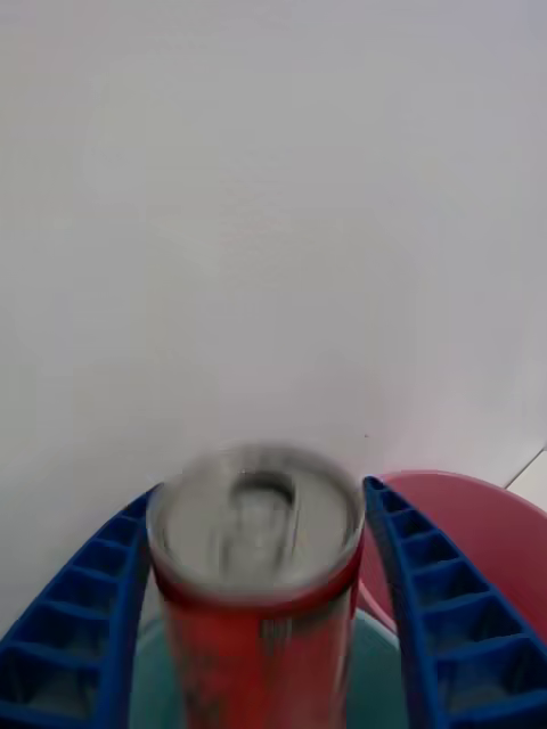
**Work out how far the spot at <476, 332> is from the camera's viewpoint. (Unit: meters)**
0.385 meters

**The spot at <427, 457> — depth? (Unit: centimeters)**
41.5 centimeters

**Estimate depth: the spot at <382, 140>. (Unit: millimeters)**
218 millimeters

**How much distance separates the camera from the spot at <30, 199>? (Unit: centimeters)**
12.9 centimeters

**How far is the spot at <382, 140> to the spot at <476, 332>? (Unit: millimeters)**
222 millimeters

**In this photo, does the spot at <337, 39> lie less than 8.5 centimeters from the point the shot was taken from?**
no

